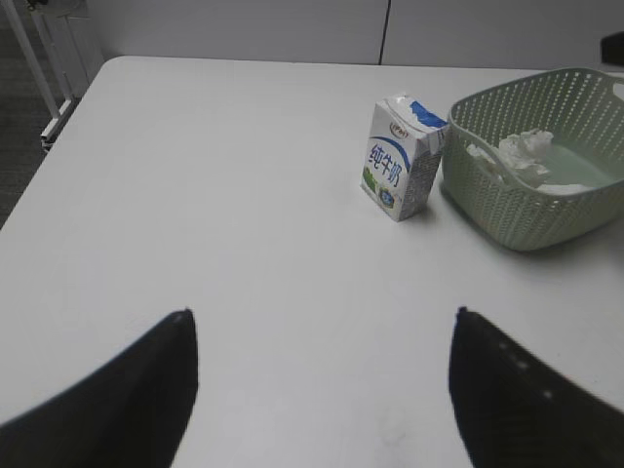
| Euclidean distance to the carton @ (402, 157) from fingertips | 31.9 cm |
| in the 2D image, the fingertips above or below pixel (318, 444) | above |
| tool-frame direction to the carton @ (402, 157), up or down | down |
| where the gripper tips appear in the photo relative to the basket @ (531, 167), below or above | below |
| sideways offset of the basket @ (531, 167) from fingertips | 20.6 cm to the right |
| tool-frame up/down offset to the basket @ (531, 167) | 4.8 cm down |
